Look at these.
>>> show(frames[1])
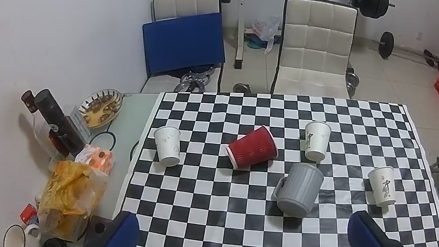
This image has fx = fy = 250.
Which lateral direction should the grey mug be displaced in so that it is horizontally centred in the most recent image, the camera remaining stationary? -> left
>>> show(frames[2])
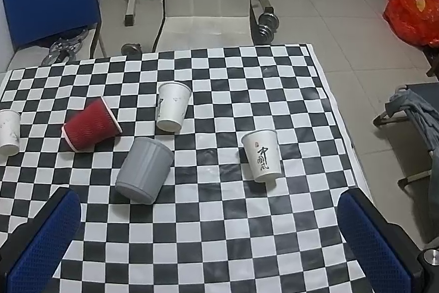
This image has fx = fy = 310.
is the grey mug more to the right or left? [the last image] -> left
